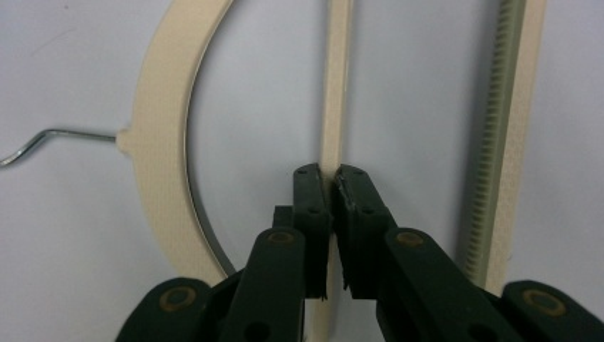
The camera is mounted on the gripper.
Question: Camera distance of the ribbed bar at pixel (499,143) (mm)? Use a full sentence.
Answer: Along the camera's viewing axis, the ribbed bar at pixel (499,143) is 87 mm out.

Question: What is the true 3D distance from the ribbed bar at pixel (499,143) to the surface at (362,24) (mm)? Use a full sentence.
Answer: The 3D distance between the ribbed bar at pixel (499,143) and the surface at (362,24) comes to 56 mm.

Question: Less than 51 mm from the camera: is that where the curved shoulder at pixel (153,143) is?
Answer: no

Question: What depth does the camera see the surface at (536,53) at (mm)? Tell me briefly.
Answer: The depth of the surface at (536,53) is 88 mm.

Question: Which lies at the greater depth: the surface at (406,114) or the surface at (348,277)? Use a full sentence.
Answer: Between the surface at (406,114) and the surface at (348,277), the one lying at greater depth is the surface at (406,114).

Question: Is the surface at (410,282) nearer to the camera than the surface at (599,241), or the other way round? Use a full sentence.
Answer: In the comparison between the surface at (599,241) and the surface at (410,282), the closer to the camera is the surface at (410,282).

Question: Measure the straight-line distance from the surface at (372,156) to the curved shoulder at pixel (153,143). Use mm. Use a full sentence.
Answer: The segment joining the surface at (372,156) and the curved shoulder at pixel (153,143) has a length of 77 mm.

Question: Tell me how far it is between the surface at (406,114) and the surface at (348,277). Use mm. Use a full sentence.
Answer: From the surface at (406,114) to the surface at (348,277) it is 58 mm.

